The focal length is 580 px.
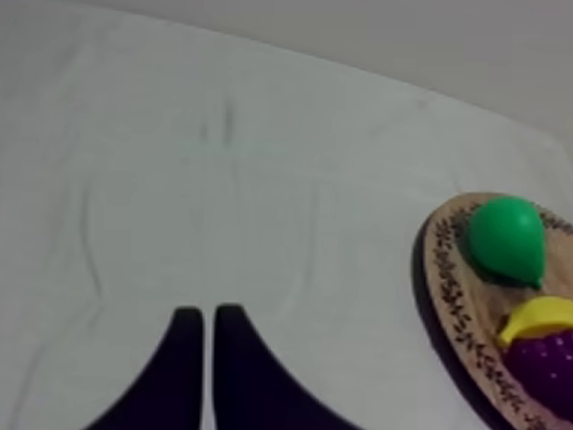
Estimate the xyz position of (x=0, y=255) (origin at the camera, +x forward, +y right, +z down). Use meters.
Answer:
(0.330, -0.179, 0.026)

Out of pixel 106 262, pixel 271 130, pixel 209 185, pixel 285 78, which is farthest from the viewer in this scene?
pixel 285 78

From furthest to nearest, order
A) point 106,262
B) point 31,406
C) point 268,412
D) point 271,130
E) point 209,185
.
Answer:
point 271,130
point 209,185
point 106,262
point 31,406
point 268,412

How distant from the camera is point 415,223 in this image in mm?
496

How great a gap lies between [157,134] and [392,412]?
28.8 cm

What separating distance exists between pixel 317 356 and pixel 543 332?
18.0 centimetres

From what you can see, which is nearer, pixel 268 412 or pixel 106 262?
pixel 268 412

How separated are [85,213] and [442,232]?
28.9 cm

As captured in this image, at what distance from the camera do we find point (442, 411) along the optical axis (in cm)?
35.6

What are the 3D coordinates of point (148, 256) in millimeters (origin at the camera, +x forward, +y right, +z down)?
(373, -91, 28)

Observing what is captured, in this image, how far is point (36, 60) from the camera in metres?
0.492

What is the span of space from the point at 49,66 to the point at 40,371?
31.7 centimetres

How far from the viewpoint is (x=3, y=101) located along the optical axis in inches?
17.05

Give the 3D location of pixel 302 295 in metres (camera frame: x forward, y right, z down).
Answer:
(0.396, 0.012, 0.055)

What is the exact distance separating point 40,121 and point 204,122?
5.72 inches

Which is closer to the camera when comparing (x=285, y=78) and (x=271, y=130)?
(x=271, y=130)

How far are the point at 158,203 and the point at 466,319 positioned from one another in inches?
9.63

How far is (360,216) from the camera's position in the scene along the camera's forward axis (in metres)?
0.478

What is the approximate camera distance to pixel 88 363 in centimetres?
30.2

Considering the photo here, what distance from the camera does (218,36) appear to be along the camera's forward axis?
25.42 inches

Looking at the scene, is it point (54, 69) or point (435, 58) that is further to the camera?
point (435, 58)

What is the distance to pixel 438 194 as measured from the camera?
54.8 cm

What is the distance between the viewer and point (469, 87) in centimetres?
73.3
